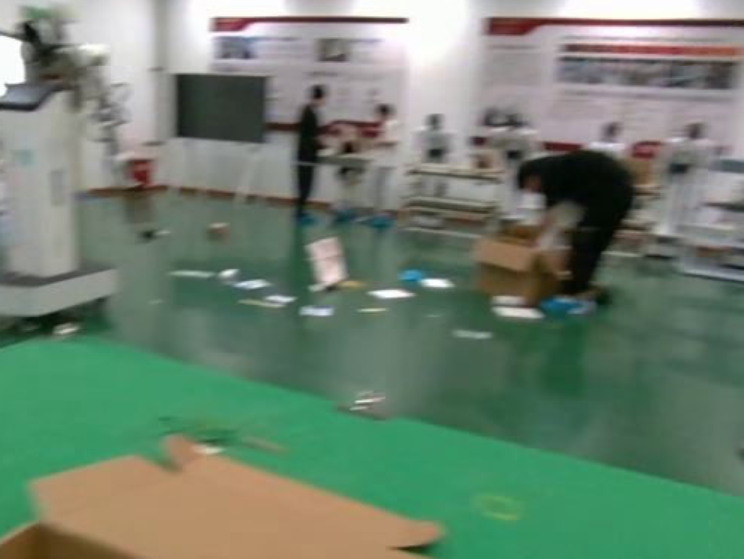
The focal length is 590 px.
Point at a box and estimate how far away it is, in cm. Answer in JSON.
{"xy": [513, 268], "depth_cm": 413.7}
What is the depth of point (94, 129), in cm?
350.6
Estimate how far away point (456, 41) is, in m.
6.090
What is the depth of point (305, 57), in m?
6.606
